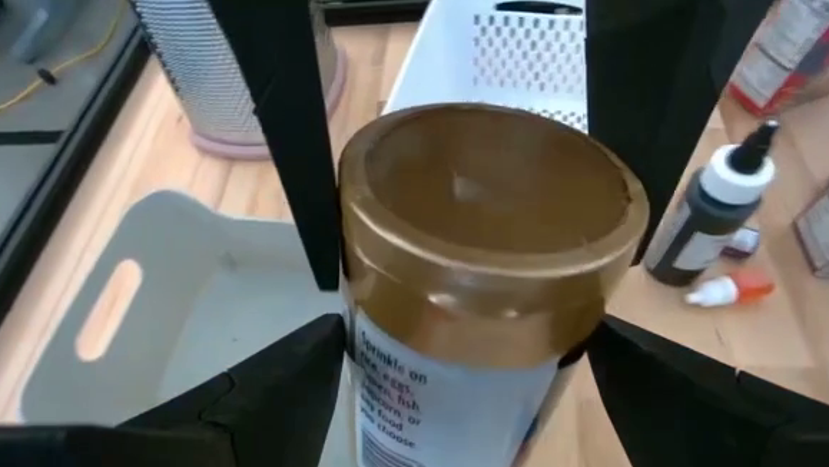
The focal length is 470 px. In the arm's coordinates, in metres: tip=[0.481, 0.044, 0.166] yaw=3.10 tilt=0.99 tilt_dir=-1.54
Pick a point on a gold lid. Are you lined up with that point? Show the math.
Gold lid: pixel (487, 211)
Spot straight below the gripper: (469, 338)
Gap right in the image ≈ 0.005 m
Gap up in the image ≈ 0.014 m
Image right, in the arm's axes = (cos(yaw), sin(yaw)) = (cos(3.10), sin(3.10)) = (-0.999, 0.042)
Image up, in the arm's axes = (-sin(yaw), cos(yaw)) = (-0.042, -0.999)
Move = gap right * image right + gap up * image up = 0.005 * (-0.999, 0.042) + 0.014 * (-0.042, -0.999) = (-0.006, -0.014) m
Goal = tip + move = (0.481, 0.044) + (-0.006, -0.014) = (0.475, 0.030) m
Length of the move = sqrt((-0.006)^2 + (-0.014)^2) = 0.015 m
Lined up (within 0.02 m)? 0.015 < 0.02, so yes
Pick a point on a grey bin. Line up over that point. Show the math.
Grey bin: pixel (152, 298)
Spot straight below the gripper: (469, 338)
Gap right in the image ≈ -0.188 m
Gap up in the image ≈ 0.093 m
Image right, in the arm's axes = (cos(yaw), sin(yaw)) = (cos(3.10), sin(3.10)) = (-0.999, 0.042)
Image up, in the arm's axes = (-sin(yaw), cos(yaw)) = (-0.042, -0.999)
Move = gap right * image right + gap up * image up = -0.188 * (-0.999, 0.042) + 0.093 * (-0.042, -0.999) = (0.184, -0.101) m
Goal = tip + move = (0.481, 0.044) + (0.184, -0.101) = (0.665, -0.057) m
Length of the move = sqrt(0.184^2 + (-0.101)^2) = 0.210 m
Lined up before moving (within 0.02 m)? 0.210 >= 0.02, so no
